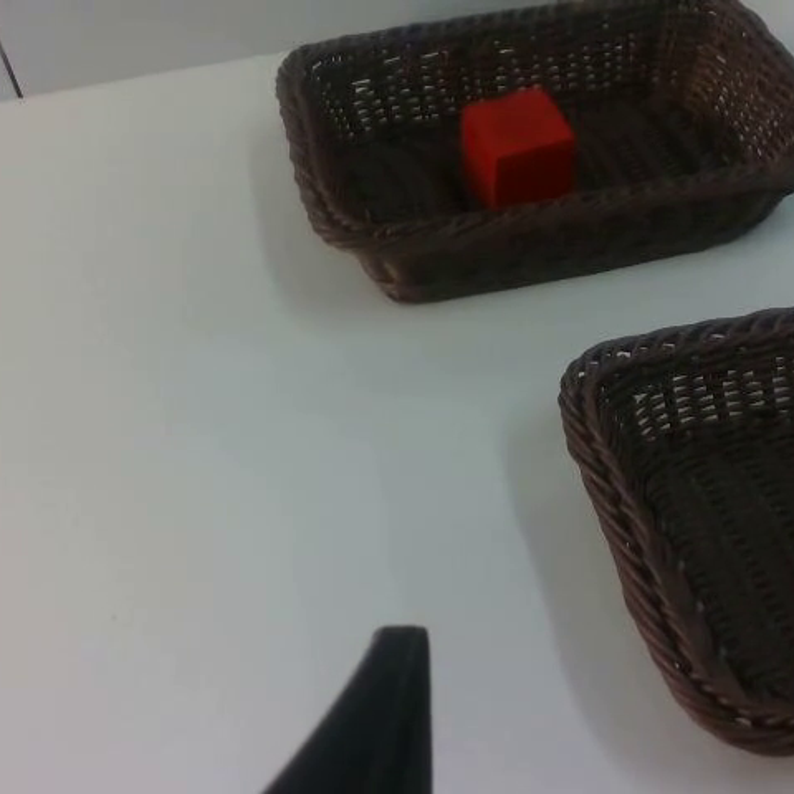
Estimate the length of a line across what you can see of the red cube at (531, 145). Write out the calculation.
True span ~ 6.5 cm
Edges: (463, 155), (573, 139)
Apparent span = sqrt((573 - 463)**2 + (155 - 139)**2) = 111 px
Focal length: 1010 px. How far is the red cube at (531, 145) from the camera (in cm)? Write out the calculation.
Depth = focal length * true span / apparent span = 1010 * 6.5 / 111 = 59.1 cm
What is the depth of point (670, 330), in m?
0.462
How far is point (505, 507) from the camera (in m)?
0.478
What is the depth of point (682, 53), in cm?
65.0
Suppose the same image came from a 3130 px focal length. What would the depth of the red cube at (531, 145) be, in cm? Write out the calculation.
Depth = focal length * true span / apparent span = 3130 * 6.5 / 111 = 183.3 cm
